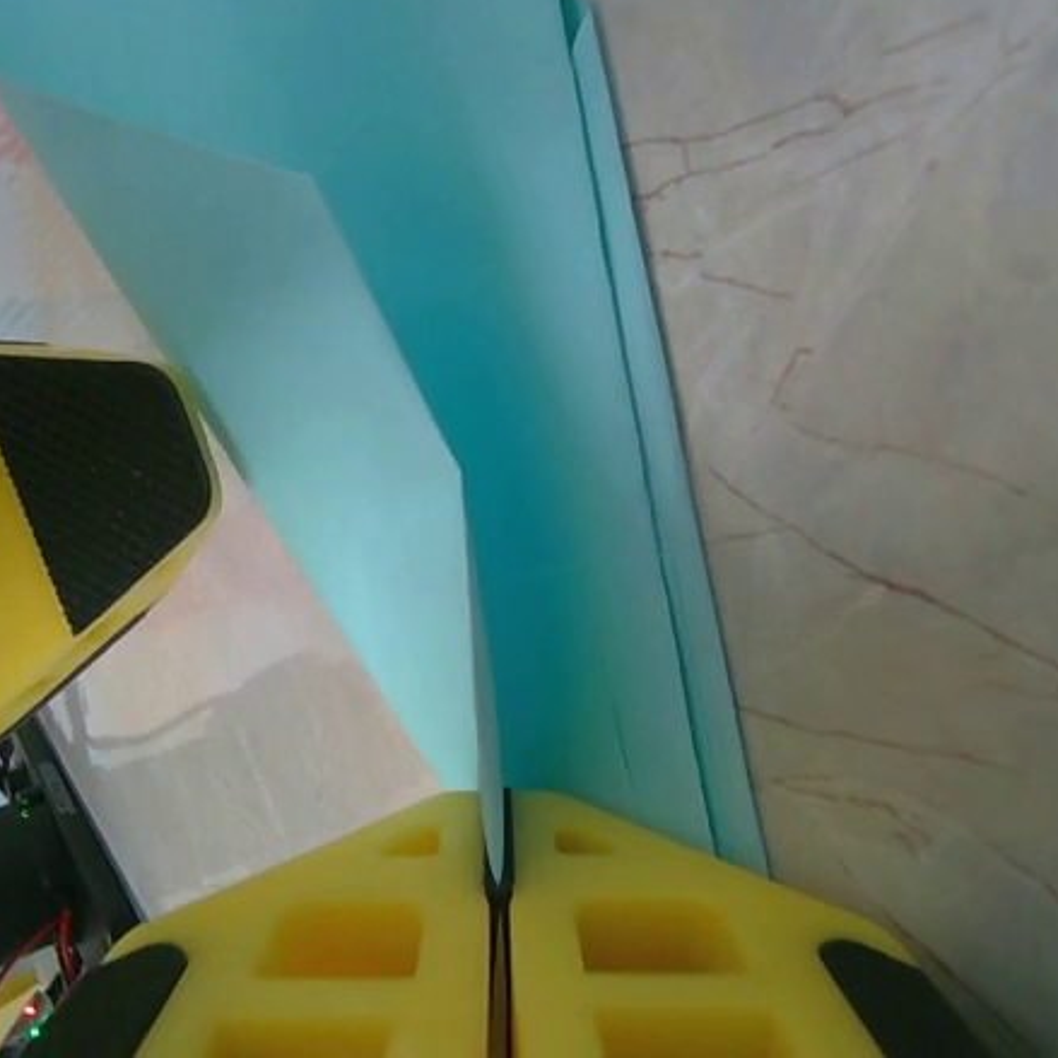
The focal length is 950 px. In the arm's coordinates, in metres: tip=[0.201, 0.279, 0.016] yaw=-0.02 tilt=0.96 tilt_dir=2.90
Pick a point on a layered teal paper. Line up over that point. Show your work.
Layered teal paper: at (321, 124)
Spot straight below the gripper: (562, 811)
Offset right in the image ≈ -0.032 m
Offset up in the image ≈ 0.068 m
Image right, in the arm's axes = (cos(yaw), sin(yaw)) = (cos(-0.02), sin(-0.02)) = (1.000, -0.020)
Image up, in the arm's axes = (-sin(yaw), cos(yaw)) = (0.020, 1.000)
Move = offset right · image right + offset up · image up = -0.032 · (1.000, -0.020) + 0.068 · (0.020, 1.000) = (-0.031, 0.069) m
Target = tip + move = (0.201, 0.279) + (-0.031, 0.069) = (0.170, 0.348) m
Distance to move = √((-0.031)² + 0.069²) = 0.076 m
Lined up to begin with (within 0.02 m)? 0.076 ≥ 0.02, so no
